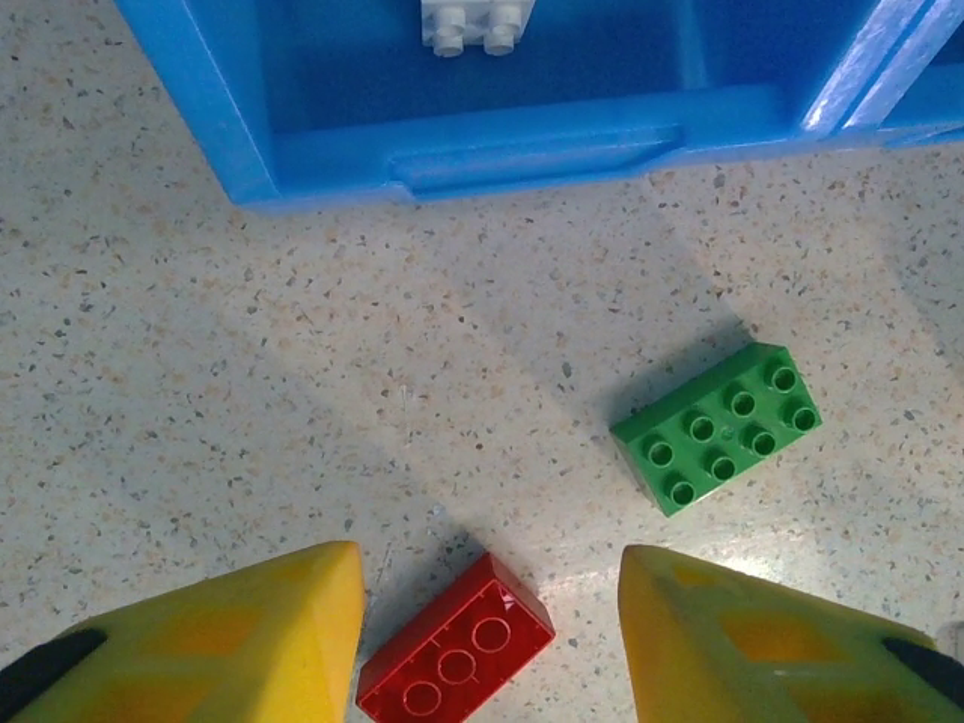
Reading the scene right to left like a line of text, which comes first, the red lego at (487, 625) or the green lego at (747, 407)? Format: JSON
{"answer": "the green lego"}
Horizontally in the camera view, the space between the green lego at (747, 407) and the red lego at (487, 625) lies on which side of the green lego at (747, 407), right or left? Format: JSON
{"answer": "left"}
